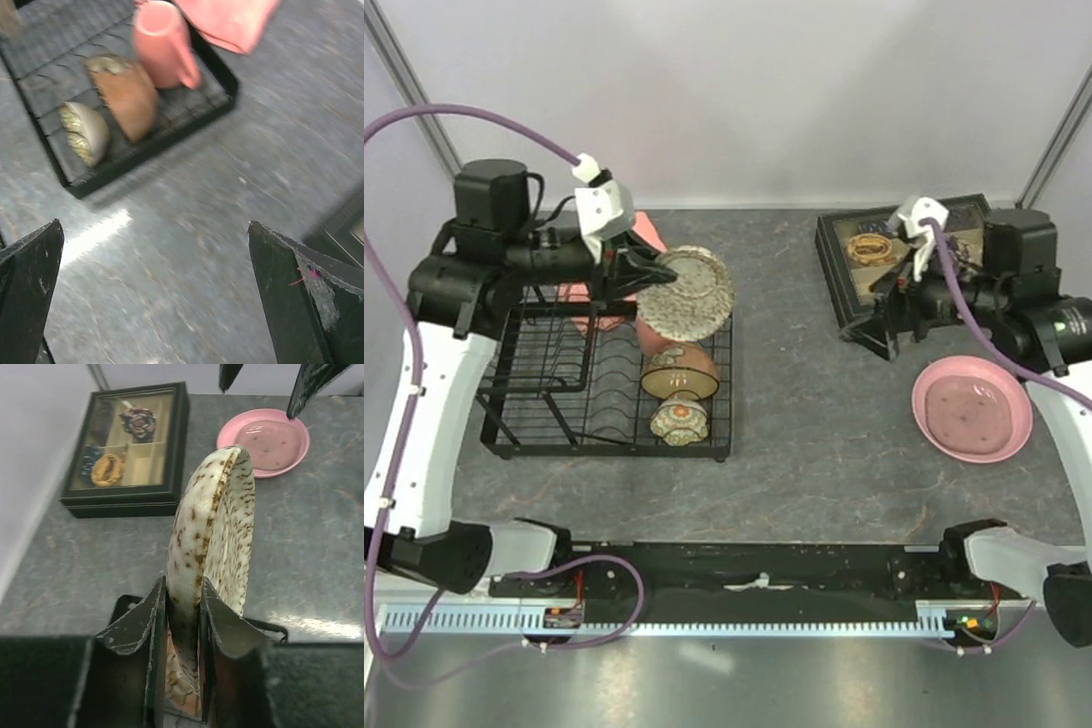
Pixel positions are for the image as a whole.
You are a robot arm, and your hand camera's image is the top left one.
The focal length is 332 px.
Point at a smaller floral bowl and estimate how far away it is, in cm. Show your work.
Position in the image: (84, 132)
Edges: (67, 102), (102, 158)
Size in the image = sqrt((102 - 67)**2 + (158 - 102)**2) = 66 px
Real size ~ 9.1 cm
Distance from the camera = focal length * real size / size in the image = 332 * 9.1 / 66 = 45.8 cm
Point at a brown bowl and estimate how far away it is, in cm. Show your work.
Position in the image: (127, 97)
Edges: (103, 54), (151, 128)
Size in the image = sqrt((151 - 103)**2 + (128 - 54)**2) = 88 px
Real size ~ 11.4 cm
Distance from the camera = focal length * real size / size in the image = 332 * 11.4 / 88 = 43.0 cm
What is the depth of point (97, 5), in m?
0.60
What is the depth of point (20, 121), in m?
0.56
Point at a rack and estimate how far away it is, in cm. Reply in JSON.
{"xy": [153, 145], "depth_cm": 45.2}
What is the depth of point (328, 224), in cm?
38.5
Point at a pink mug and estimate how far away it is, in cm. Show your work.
Position in the image: (163, 41)
Edges: (134, 49), (189, 33)
Size in the image = sqrt((189 - 134)**2 + (49 - 33)**2) = 57 px
Real size ~ 7.8 cm
Distance from the camera = focal length * real size / size in the image = 332 * 7.8 / 57 = 45.4 cm
